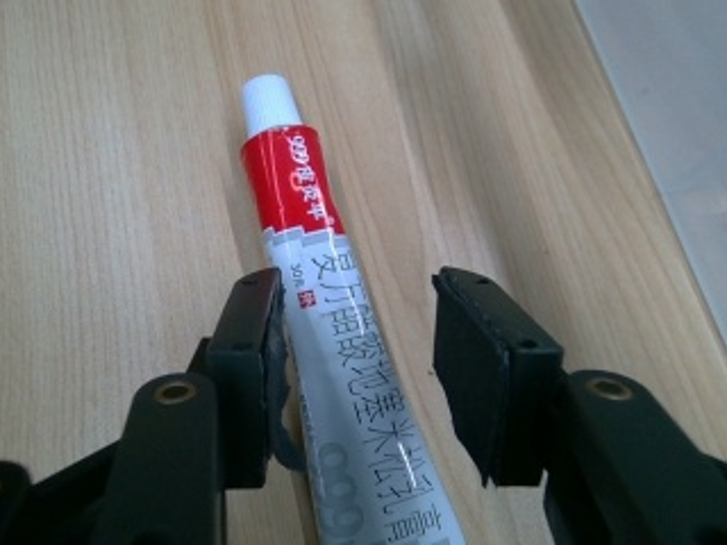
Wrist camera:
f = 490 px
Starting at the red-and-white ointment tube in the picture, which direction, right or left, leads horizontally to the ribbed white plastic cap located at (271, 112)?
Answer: left
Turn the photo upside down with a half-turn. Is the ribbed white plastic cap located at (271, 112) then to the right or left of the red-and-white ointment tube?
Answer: right
